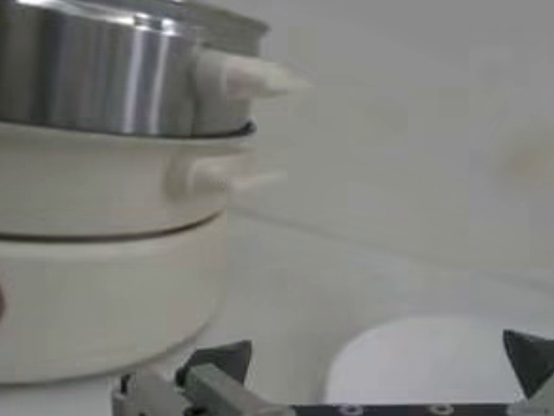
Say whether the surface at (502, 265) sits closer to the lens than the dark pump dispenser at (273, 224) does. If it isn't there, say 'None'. None
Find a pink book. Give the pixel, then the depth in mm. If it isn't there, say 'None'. None
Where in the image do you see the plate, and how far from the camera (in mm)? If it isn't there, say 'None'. (424, 358), 446 millimetres
